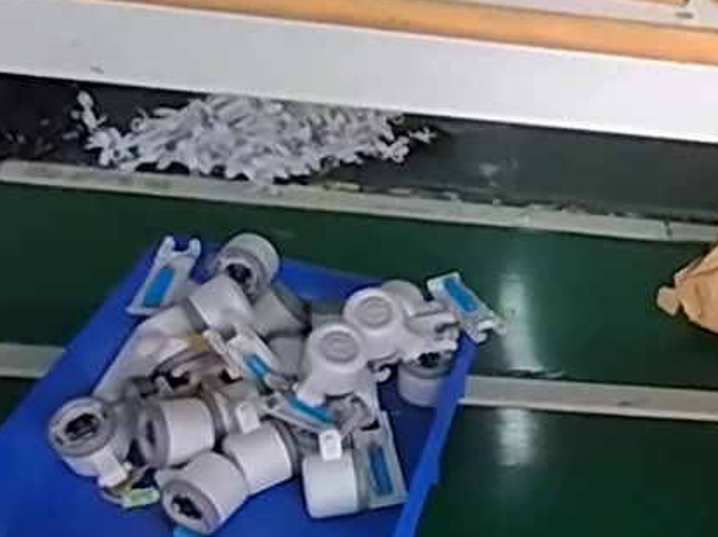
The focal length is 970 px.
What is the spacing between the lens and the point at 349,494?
858 millimetres

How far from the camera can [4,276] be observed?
1255 millimetres

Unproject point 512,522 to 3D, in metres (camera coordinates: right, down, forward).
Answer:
(0.146, 0.243, 0.898)

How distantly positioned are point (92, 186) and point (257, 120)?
22.4 centimetres

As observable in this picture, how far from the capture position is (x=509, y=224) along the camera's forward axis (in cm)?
126.9

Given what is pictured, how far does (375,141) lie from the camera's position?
1.392 meters

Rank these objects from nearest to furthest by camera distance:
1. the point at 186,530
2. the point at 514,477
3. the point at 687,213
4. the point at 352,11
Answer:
1. the point at 352,11
2. the point at 186,530
3. the point at 514,477
4. the point at 687,213

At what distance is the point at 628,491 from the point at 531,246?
0.429 m

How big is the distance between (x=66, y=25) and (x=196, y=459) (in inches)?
18.92

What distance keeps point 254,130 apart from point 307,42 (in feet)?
2.853

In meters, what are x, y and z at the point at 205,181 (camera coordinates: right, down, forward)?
(-0.189, -0.107, 1.299)

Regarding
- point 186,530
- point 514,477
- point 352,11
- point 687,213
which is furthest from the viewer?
point 687,213

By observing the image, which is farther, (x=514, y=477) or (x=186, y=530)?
(x=514, y=477)

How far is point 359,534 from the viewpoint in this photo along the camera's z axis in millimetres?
854

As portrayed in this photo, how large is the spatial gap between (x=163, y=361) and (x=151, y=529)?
0.171 metres

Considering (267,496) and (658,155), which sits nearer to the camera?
(267,496)

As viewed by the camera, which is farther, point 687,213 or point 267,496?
point 687,213

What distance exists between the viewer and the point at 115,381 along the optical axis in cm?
95.4

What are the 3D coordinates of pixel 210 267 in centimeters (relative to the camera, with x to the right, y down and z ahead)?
(-14.7, 0.2, 102.9)

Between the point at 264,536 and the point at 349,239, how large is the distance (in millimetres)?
497

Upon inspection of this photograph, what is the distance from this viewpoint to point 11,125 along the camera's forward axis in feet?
4.489

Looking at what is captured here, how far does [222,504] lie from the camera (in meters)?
0.849

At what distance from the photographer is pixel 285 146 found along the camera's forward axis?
1330 millimetres
